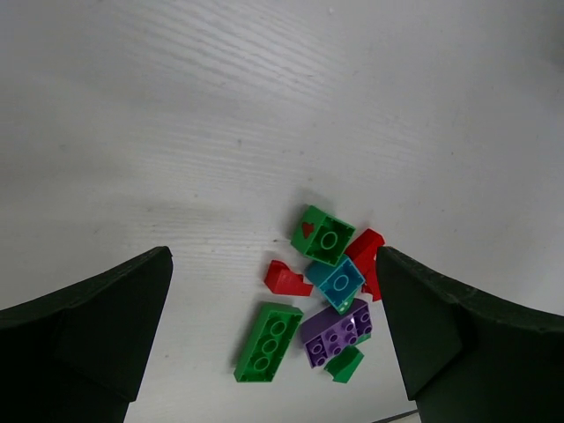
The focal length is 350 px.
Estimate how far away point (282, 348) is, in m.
0.27
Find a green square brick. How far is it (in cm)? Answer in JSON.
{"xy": [322, 237], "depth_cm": 23.1}
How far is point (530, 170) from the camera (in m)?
0.36
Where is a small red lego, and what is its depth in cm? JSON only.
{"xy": [285, 282], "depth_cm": 23.8}
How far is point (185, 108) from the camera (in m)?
0.18
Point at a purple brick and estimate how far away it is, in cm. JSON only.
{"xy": [328, 332], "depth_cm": 27.2}
